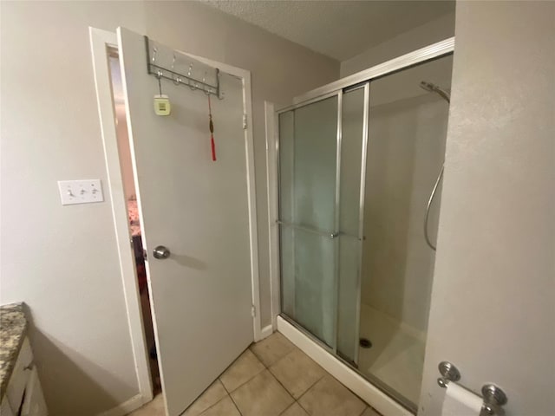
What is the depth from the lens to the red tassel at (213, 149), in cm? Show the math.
Opposite edges: (211, 134), (214, 161)
Physical size across the line of sight ≈ 15.8 cm
Size in pixels = sqrt((214 - 211)^2 + (161 - 134)^2) = 27 px
Focal length ≈ 220 px
Distance = focal length * physical size / size in pixels = 220 * 15.8 / 27 = 128.7 cm
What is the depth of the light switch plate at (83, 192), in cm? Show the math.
Opposite edges: (59, 193), (102, 189)
Physical size across the line of sight ≈ 21.1 cm
Size in pixels = sqrt((102 - 59)^2 + (193 - 189)^2) = 43 px
Distance = focal length * physical size / size in pixels = 220 * 21.1 / 43 = 108.0 cm
